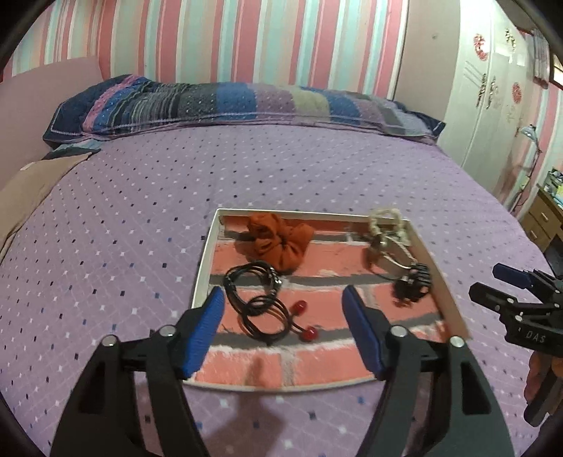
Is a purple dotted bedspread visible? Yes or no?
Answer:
Yes
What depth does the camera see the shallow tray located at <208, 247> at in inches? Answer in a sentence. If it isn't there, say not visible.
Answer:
The range from the camera to the shallow tray located at <208, 247> is 10.4in.
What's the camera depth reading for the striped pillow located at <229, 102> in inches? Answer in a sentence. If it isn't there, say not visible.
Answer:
The striped pillow located at <229, 102> lies at roughly 29.5in from the camera.
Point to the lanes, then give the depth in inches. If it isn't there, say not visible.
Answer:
not visible
